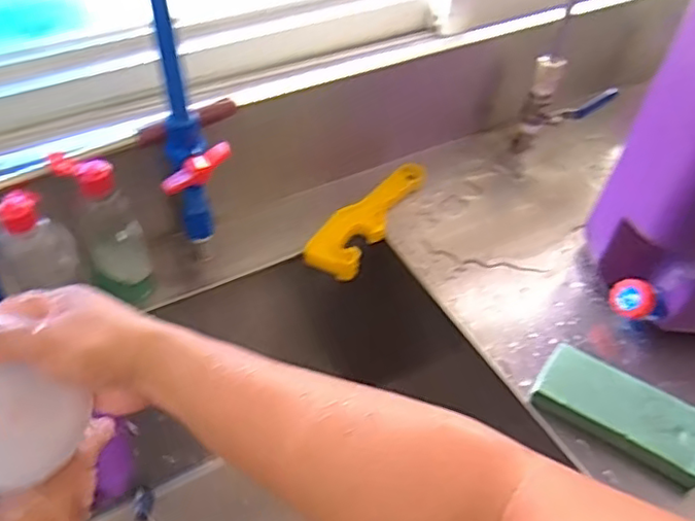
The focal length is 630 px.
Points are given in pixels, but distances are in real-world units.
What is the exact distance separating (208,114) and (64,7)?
314mm

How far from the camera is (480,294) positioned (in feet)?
2.259

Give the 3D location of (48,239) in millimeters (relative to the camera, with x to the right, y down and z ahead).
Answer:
(-263, -19, 547)

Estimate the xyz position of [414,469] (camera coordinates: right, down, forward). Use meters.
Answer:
(0.031, 0.098, 0.297)

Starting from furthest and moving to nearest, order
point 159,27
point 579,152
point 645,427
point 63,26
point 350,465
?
point 579,152 → point 63,26 → point 645,427 → point 159,27 → point 350,465

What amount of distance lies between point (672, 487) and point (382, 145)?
581mm

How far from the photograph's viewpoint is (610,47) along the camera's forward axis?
95.8 centimetres

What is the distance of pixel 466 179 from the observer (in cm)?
81.7

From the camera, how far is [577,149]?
877 millimetres

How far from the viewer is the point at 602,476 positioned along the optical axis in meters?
0.563

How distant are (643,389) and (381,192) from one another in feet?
1.142

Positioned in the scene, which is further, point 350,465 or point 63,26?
point 63,26

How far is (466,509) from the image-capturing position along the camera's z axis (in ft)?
0.927

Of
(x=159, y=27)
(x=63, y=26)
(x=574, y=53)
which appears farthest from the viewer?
(x=574, y=53)

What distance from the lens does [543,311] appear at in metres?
0.676

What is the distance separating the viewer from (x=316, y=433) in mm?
317

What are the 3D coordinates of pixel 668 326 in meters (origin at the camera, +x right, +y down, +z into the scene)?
(0.335, 0.069, 0.669)

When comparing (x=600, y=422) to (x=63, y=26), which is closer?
(x=600, y=422)

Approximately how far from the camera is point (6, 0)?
0.736 meters

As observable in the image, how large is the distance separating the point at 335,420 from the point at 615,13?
2.748ft

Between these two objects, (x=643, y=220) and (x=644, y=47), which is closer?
(x=643, y=220)

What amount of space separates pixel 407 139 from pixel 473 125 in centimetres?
9.9

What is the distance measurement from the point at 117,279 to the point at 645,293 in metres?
0.523
